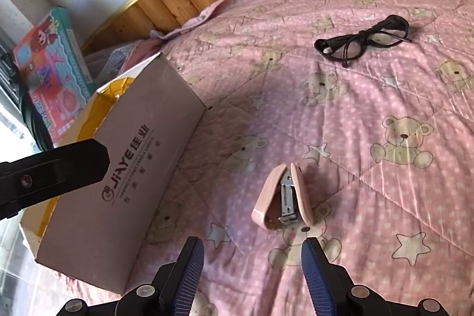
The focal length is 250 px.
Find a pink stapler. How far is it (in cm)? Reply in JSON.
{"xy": [284, 202], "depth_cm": 20.9}
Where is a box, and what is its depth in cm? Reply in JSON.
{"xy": [89, 234], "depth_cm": 22.8}
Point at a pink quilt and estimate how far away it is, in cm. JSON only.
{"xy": [435, 155], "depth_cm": 17.7}
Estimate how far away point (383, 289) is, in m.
0.15
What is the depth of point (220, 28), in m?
0.56
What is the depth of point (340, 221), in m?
0.19
